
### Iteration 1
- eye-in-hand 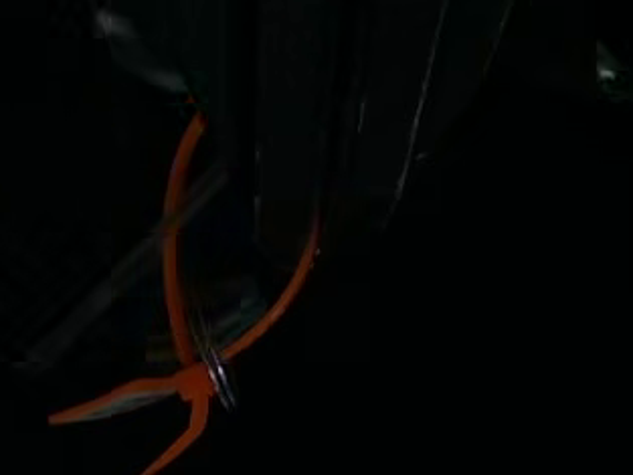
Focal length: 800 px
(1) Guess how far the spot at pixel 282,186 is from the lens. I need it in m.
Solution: 0.088 metres.
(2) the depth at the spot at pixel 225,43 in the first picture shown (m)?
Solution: 0.075 metres.

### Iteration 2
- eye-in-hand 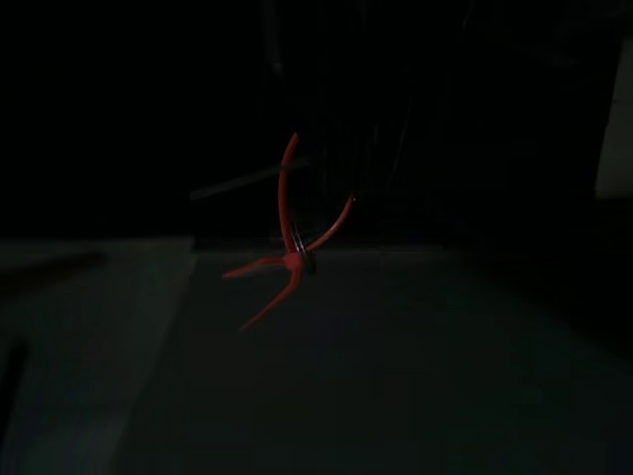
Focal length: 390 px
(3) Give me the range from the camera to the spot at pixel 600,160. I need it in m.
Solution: 0.843 metres.
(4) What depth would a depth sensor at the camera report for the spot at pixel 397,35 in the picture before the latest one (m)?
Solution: 0.074 metres.
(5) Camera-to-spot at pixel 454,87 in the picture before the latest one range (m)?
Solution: 0.079 metres.

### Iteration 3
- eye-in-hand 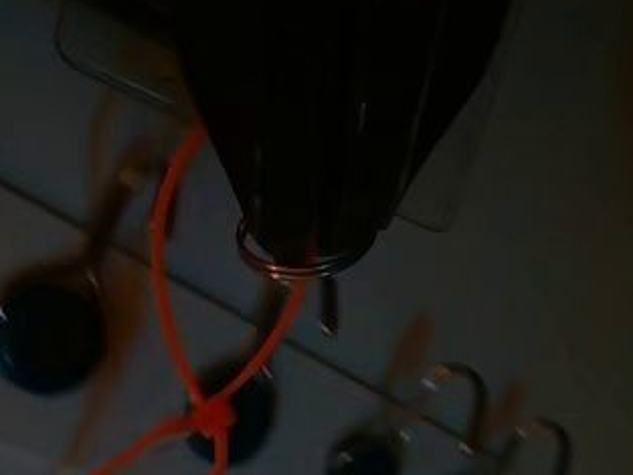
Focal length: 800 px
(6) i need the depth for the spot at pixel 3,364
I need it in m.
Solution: 0.161 metres.

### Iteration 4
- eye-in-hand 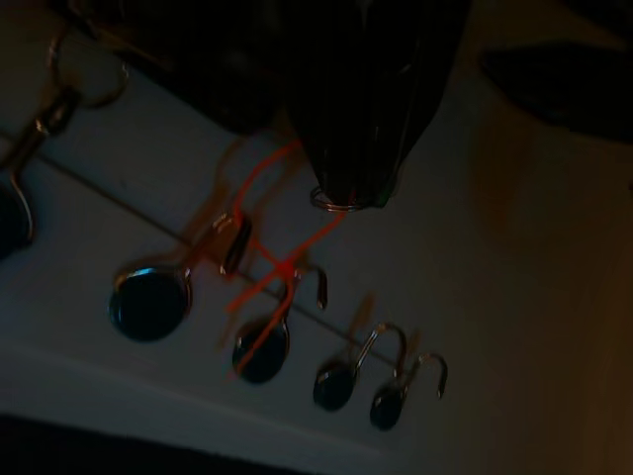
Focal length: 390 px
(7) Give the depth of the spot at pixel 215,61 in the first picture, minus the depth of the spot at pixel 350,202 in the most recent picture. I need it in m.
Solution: -0.021 metres.
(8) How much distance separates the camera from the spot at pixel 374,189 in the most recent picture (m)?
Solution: 0.092 metres.
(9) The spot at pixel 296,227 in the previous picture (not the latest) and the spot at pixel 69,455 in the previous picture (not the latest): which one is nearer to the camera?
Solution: The spot at pixel 296,227 in the previous picture (not the latest).
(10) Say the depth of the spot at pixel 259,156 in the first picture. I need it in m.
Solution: 0.084 metres.
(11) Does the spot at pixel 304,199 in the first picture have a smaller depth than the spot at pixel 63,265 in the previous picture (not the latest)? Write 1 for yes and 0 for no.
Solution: 1
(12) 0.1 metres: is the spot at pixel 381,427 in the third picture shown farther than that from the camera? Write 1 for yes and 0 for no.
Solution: 1
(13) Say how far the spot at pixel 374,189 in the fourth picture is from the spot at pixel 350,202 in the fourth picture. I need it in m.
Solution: 0.008 metres.
